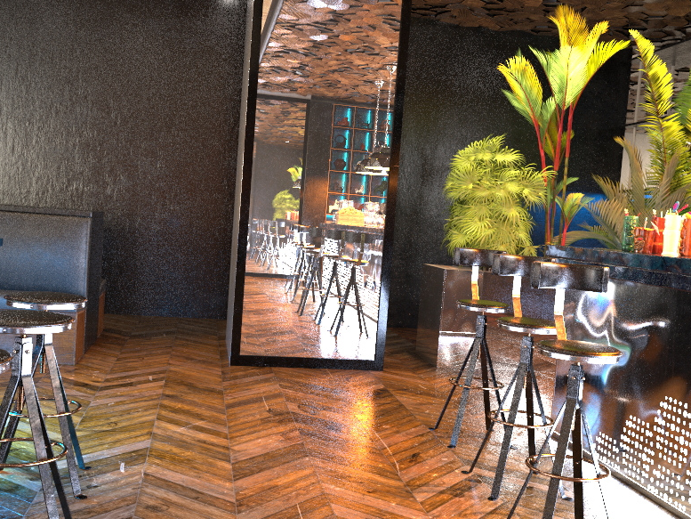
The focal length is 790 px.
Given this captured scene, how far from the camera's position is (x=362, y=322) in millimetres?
6505

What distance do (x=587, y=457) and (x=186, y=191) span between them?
5826 millimetres

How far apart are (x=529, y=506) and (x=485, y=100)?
6703mm

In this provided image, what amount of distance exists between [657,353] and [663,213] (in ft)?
11.1

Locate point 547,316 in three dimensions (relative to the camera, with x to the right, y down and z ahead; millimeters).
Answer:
(1817, 512, 7017)

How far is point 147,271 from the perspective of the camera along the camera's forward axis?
8.86m

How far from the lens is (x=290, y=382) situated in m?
5.83

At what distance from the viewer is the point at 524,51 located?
373 inches

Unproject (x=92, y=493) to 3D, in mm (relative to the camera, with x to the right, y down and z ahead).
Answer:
(-1056, 976, 3319)

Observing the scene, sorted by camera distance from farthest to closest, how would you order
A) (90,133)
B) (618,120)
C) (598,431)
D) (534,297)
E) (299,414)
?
(618,120), (90,133), (534,297), (299,414), (598,431)

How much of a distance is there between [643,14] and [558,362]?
5.09 metres

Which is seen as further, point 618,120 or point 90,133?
point 618,120

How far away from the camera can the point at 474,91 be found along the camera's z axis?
9.39m

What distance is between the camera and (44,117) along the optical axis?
858 cm

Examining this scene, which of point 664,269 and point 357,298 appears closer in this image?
point 664,269

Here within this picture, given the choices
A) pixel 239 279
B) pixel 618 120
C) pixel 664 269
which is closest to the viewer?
pixel 664 269

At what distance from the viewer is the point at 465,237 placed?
6.91 meters

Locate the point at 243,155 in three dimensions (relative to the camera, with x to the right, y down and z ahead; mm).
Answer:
(-806, -821, 6294)

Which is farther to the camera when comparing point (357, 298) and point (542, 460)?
point (357, 298)

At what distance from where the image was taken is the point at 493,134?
9460mm

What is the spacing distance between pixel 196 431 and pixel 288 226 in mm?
2359

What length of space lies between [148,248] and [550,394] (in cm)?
485

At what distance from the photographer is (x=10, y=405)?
110 inches
